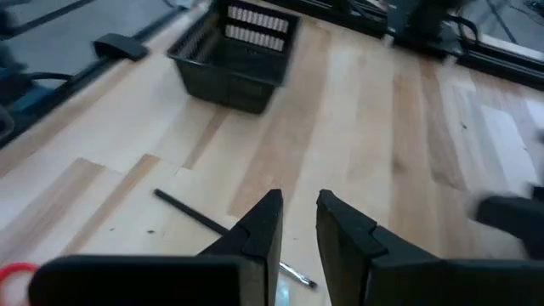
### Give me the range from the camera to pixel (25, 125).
233 mm

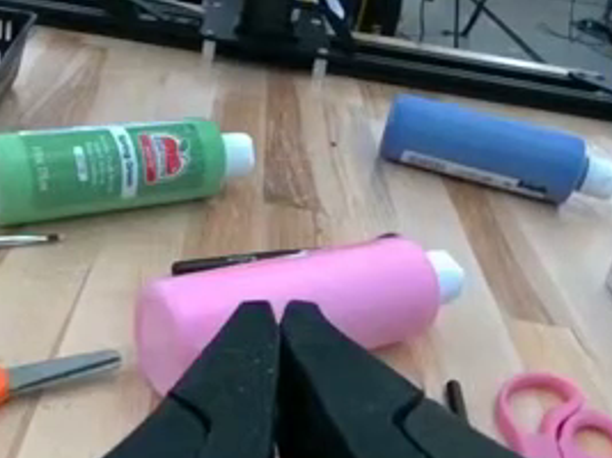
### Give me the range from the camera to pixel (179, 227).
424 mm

